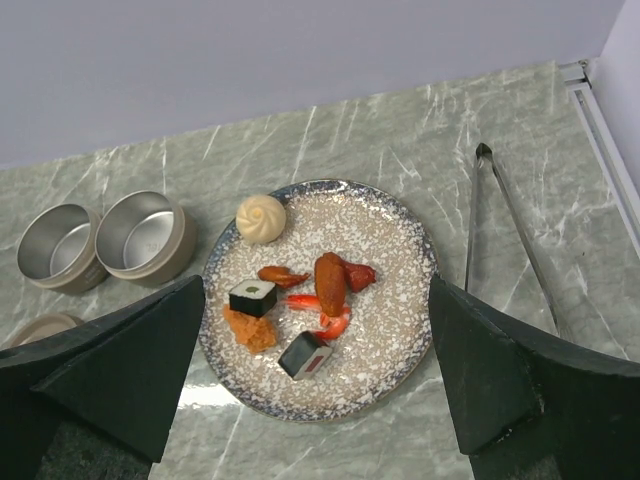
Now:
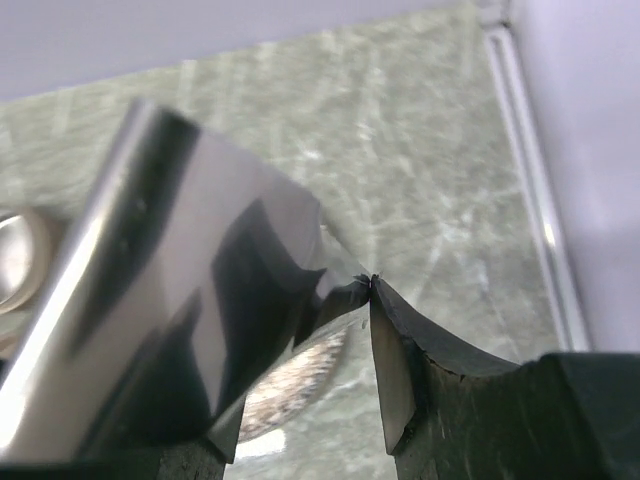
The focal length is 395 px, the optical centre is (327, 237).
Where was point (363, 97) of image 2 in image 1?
[458, 131]
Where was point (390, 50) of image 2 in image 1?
[481, 97]
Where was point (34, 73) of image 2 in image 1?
[199, 112]
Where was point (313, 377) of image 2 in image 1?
[404, 361]
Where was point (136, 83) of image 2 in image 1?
[270, 122]
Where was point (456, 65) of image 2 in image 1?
[541, 107]
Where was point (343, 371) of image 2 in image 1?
[434, 364]
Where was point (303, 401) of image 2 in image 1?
[394, 383]
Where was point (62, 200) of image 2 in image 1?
[197, 203]
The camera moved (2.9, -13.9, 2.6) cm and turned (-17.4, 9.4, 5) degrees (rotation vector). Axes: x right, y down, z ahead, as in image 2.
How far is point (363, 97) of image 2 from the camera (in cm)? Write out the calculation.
In image 1: (458, 131)
Lens distortion: small
With the camera's turn undone = (458, 131) rotated by (17.4, -9.4, -5) degrees = (386, -16)
Parallax in y = -16 - 97 = -113 px
Pixels from centre = -16 - 237 = -253 px
Depth = (focal length * move down - pixels from centre * move ahead) / parallax = (395 * (-13.9) - (-253) * 2.6) / (-113) = (-5490.5 - (-657.8)) / (-113) = -4832.7 / (-113) = 42.8 cm
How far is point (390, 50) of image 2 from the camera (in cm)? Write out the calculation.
In image 1: (481, 97)
Lens distortion: small
With the camera's turn undone = (481, 97) rotated by (17.4, -9.4, -5) degrees = (410, -60)
Parallax in y = -60 - 50 = -110 px
Pixels from centre = -60 - 237 = -297 px
Depth = (focal length * move down - pixels from centre * move ahead) / parallax = (395 * (-13.9) - (-297) * 2.6) / (-110) = (-5490.5 - (-772.2)) / (-110) = -4718.3 / (-110) = 42.9 cm
